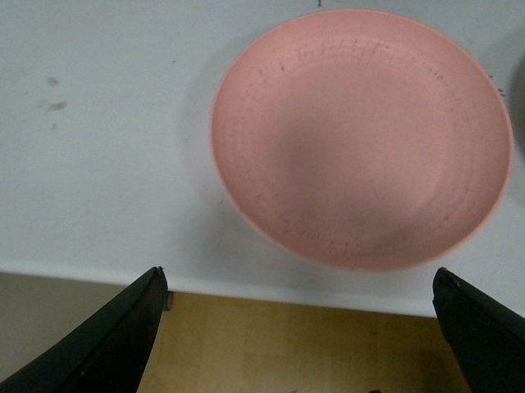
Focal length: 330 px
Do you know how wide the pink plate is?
It's about 22.0 cm across.
